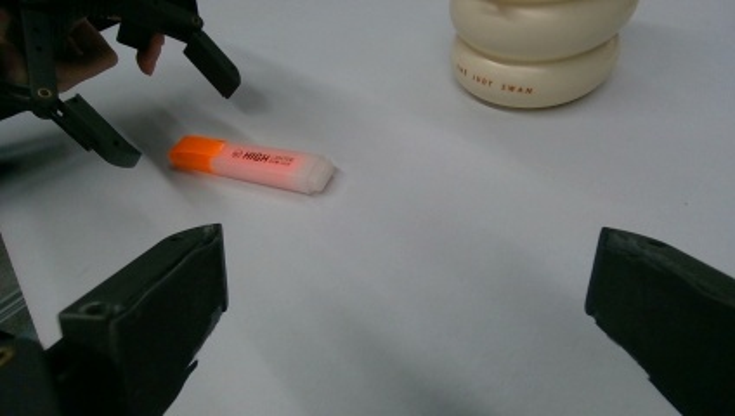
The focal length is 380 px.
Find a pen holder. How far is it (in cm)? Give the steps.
Pixel: (536, 47)
Opposite edges: (453, 54), (617, 54)
Apparent size = 617 - 453 = 164 px
Actual size ≈ 9.3 cm
Depth = focal length × actual size / apparent size = 380 × 9.3 / 164 = 21.5 cm
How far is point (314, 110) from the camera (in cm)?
27.9
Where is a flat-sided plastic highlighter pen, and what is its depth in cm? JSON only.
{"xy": [286, 169], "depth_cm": 22.0}
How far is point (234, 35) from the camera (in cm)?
39.0
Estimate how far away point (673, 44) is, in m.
0.250
